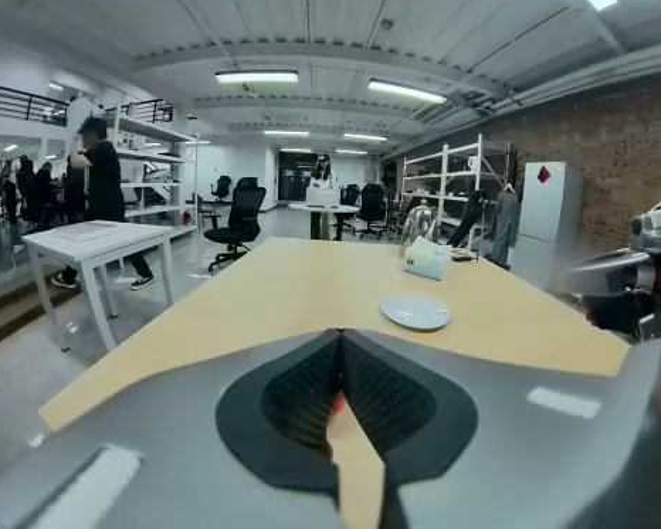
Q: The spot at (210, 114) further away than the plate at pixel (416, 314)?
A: yes
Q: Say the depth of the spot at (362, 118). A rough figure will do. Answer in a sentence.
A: The camera is separated from the spot at (362, 118) by 4.3 m.
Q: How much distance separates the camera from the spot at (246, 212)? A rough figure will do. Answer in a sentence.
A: The distance from the camera to the spot at (246, 212) is 2.5 m.
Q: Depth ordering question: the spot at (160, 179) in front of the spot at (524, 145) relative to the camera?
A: no
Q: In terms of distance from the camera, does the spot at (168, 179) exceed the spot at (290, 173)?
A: no
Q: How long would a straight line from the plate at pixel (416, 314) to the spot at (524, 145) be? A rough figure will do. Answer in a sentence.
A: Taking depth into account, the plate at pixel (416, 314) and the spot at (524, 145) are 3.6 m apart.
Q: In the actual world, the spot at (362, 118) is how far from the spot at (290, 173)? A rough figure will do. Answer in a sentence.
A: The vector from the spot at (362, 118) to the spot at (290, 173) has a length of 2.3 m.
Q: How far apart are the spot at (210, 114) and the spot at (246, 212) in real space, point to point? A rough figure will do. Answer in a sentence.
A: Going straight from the spot at (210, 114) to the spot at (246, 212) covers 3.7 m.
